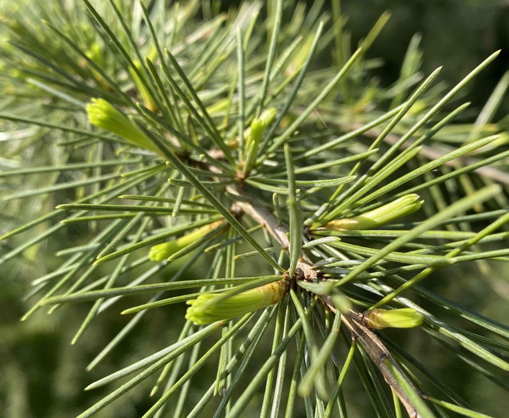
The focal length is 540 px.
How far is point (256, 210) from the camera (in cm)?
9.9
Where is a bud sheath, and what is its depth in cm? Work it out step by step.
Location: (234, 303)
Endpoints: (186, 315), (288, 290)
Span in the image = √((288 − 186)² + (315 − 290)²) = 105 px
Actual span ≈ 1.4 cm
Distance = focal length × actual span ÷ span in the image = 540 × 1.4 ÷ 105 = 7.2 cm
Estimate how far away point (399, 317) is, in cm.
6.8
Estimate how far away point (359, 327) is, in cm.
7.6
